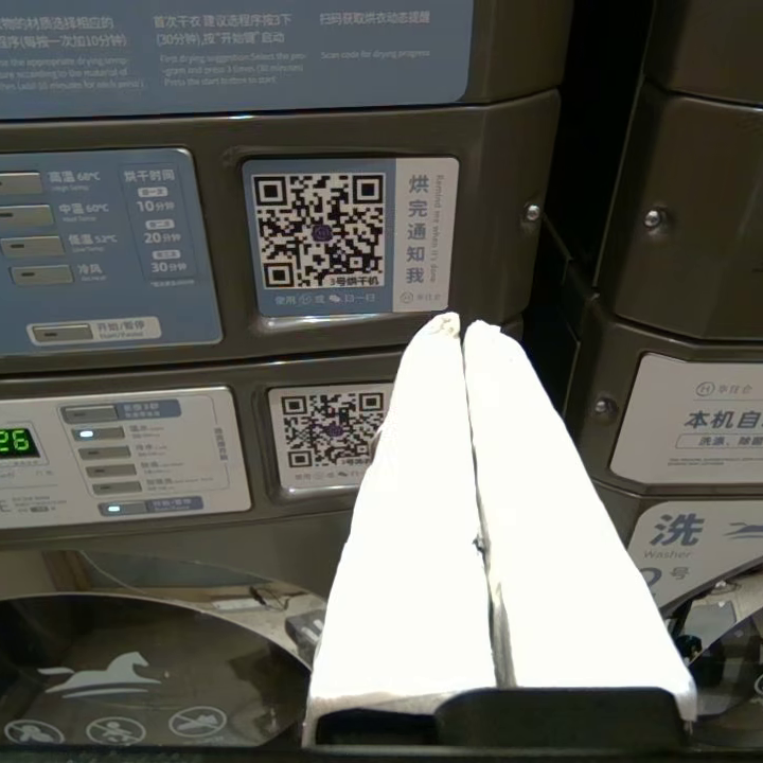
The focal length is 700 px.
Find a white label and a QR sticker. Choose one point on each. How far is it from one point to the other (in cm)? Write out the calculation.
White label: at (729, 422), depth ≈ 44.2 cm
QR sticker: at (319, 210), depth ≈ 33.1 cm
Difference in the image plane ≈ 26.9 cm
Depth difference = 44.2 - 33.1 = 11.1 cm
Distance = √(difference in the image plane² + depth difference²) = √(26.9² + 11.1²) = 29.1 cm
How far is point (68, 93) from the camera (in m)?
0.280
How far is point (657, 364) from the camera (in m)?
0.418
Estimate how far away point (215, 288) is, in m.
0.347
